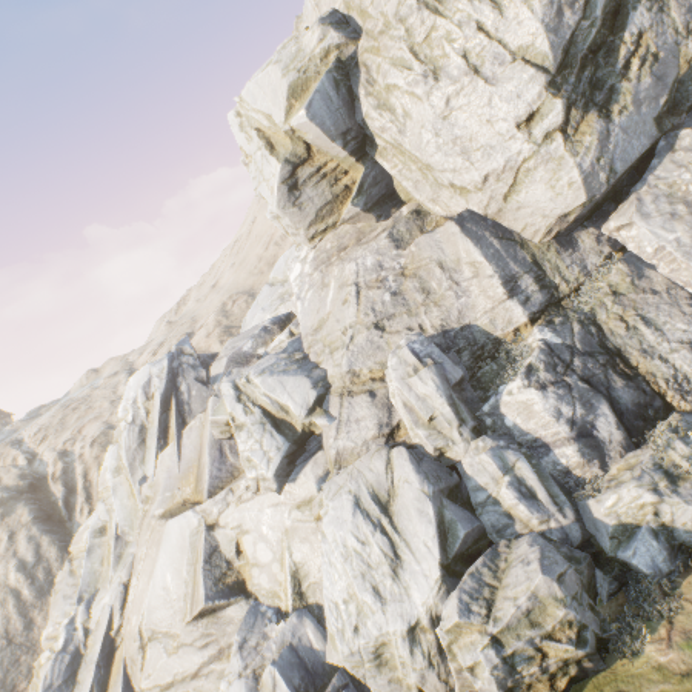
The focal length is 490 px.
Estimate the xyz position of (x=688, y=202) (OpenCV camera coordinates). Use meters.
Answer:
(10.99, -4.62, 14.93)

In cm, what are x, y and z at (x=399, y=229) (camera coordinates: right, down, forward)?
(229, -496, 2067)

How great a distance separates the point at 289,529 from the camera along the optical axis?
18.1 metres

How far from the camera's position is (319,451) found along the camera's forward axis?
1889cm

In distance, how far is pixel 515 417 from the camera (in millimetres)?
15045

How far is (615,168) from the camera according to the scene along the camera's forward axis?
1536cm

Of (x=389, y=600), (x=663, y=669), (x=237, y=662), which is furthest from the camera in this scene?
(x=237, y=662)

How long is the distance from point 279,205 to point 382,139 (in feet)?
19.9

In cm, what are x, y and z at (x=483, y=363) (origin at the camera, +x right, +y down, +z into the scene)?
(472, 59, 1655)

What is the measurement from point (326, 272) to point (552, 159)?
1081 cm

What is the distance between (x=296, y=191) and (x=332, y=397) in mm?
10376

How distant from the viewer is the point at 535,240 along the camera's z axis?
17458 mm

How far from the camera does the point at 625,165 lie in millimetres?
15400

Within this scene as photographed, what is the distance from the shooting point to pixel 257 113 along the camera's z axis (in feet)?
78.1

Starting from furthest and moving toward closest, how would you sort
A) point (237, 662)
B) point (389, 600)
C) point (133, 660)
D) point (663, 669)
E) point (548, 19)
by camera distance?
point (133, 660) → point (237, 662) → point (548, 19) → point (389, 600) → point (663, 669)

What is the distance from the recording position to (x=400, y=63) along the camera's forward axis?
59.4 feet

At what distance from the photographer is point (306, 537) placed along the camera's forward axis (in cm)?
1764

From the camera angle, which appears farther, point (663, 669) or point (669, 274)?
point (669, 274)

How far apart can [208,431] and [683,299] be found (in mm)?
19288

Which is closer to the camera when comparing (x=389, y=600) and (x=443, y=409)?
(x=389, y=600)

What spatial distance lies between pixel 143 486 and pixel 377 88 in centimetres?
2061

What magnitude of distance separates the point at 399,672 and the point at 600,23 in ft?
66.4

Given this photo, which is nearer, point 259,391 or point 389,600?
point 389,600
